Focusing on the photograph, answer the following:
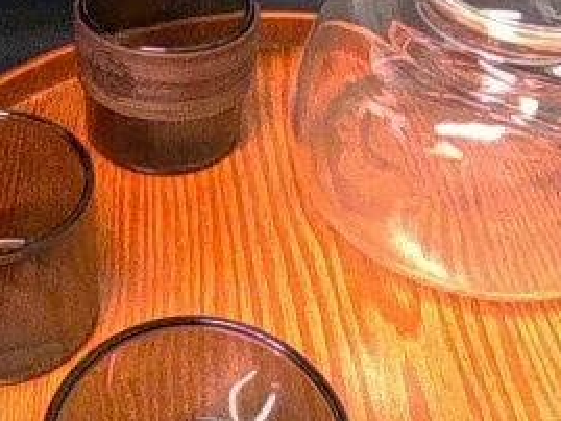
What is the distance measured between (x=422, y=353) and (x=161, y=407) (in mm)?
111

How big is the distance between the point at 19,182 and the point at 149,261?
0.055 m

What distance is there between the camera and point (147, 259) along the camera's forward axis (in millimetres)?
297

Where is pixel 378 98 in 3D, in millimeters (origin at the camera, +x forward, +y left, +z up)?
(276, -31, 36)

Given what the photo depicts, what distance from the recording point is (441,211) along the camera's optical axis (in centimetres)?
27.3

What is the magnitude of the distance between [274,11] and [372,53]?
0.558ft

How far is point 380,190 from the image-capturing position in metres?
0.280

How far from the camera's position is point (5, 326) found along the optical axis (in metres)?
0.231

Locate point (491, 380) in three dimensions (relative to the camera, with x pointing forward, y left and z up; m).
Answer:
(0.273, -0.067, -0.055)

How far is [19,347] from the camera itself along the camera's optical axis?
23.9cm

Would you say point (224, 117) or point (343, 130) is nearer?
point (343, 130)

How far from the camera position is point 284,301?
0.288 metres

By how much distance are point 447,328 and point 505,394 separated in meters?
0.029

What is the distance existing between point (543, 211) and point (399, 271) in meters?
0.053

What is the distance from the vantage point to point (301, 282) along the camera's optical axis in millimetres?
295

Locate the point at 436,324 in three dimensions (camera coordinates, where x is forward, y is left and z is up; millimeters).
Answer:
(288, -52, -39)

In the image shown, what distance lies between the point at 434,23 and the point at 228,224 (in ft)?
0.337

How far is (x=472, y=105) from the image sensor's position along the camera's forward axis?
262 millimetres

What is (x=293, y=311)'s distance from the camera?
0.936 ft

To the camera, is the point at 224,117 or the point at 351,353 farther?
the point at 224,117

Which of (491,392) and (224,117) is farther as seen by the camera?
(224,117)
